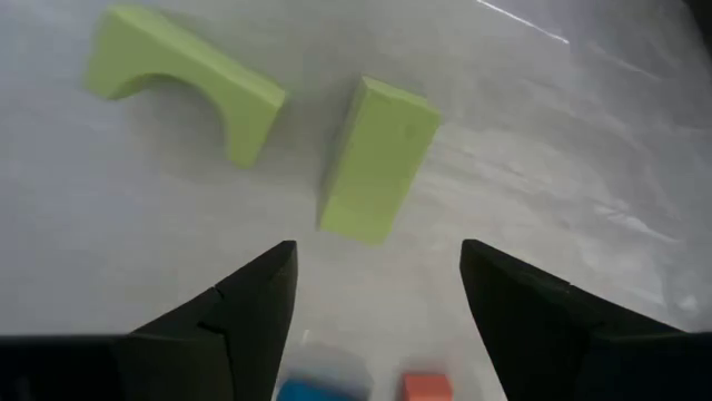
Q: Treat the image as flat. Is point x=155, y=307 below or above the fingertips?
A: Below
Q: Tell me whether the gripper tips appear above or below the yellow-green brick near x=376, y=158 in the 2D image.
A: Below
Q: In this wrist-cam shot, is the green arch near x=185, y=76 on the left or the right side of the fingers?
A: Left
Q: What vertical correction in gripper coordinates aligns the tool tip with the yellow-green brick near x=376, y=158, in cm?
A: 2.1 centimeters up
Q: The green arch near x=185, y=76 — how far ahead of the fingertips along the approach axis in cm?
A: 3.3 centimeters
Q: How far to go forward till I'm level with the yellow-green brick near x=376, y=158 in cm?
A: 4.0 centimeters
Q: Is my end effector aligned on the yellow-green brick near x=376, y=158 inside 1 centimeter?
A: No
